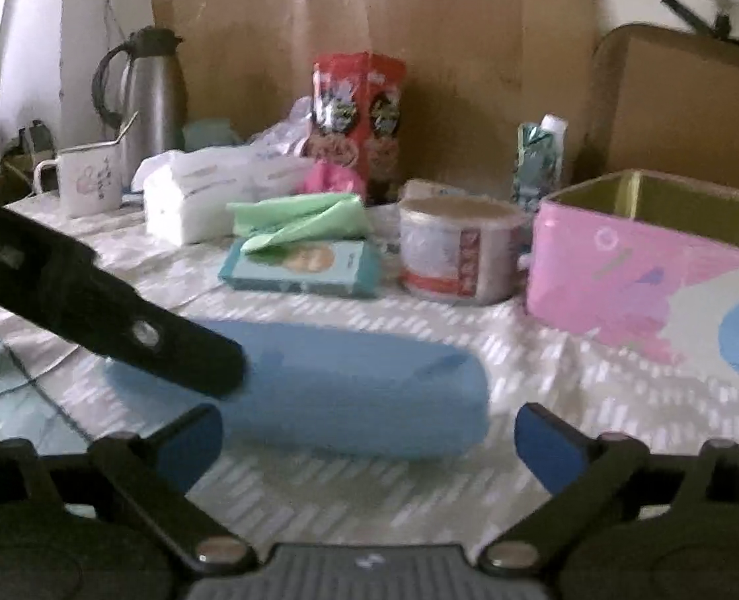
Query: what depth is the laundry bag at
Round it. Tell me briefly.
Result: I don't see any laundry bag in this image.
Query: kettle visible? Answer yes or no.
Result: Yes.
Query: What depth does the camera see the spot at pixel column 67, row 32 at? Round it. Use a full sentence.
Result: The spot at pixel column 67, row 32 sits about 68 cm away.
